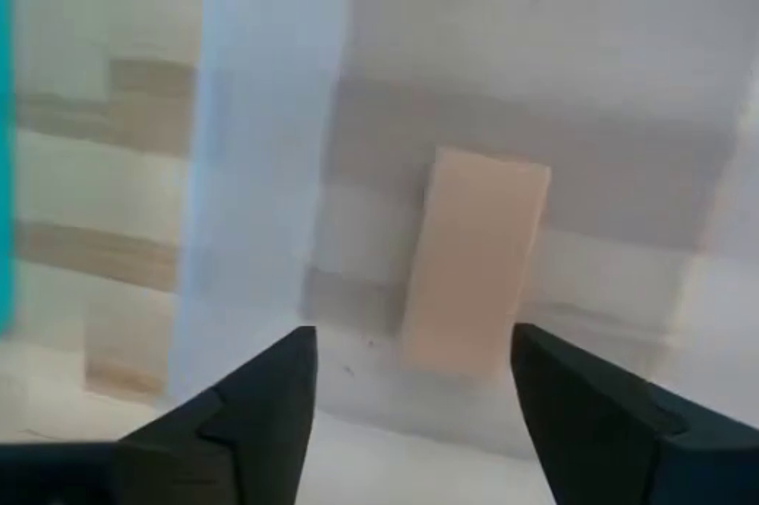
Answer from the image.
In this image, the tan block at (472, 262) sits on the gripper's right.
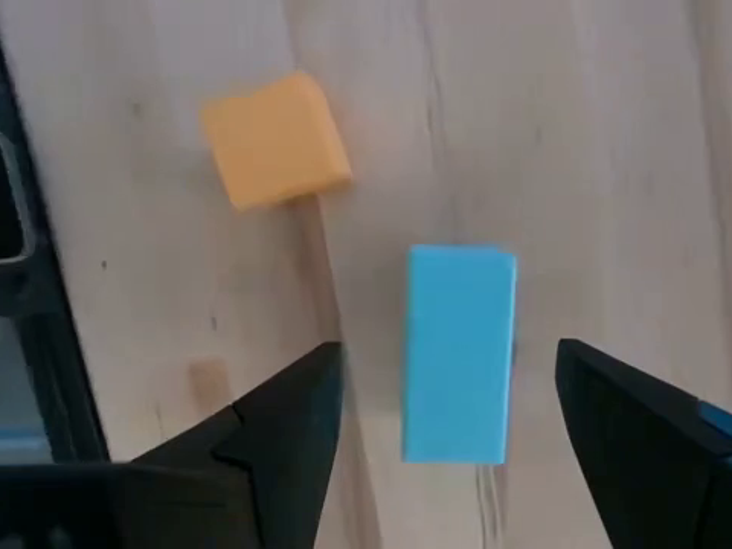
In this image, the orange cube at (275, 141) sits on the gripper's left.
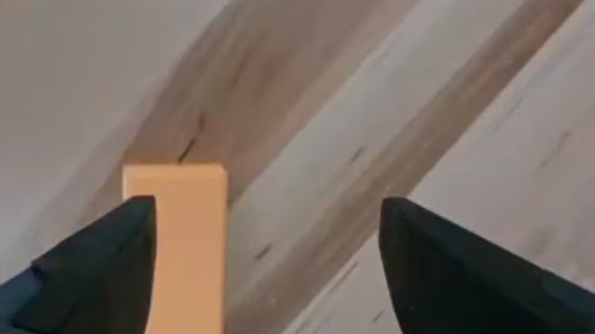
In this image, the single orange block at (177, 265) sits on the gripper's left.
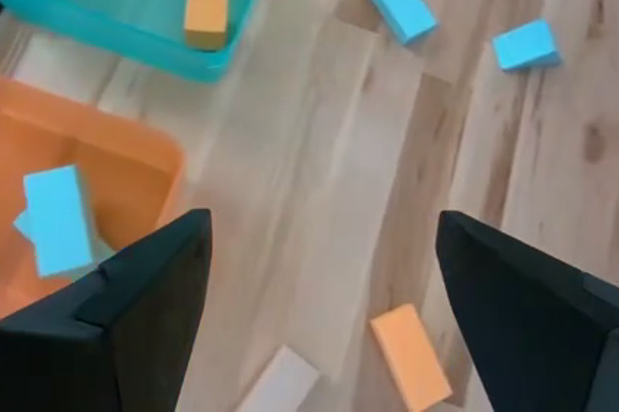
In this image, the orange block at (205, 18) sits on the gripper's left.
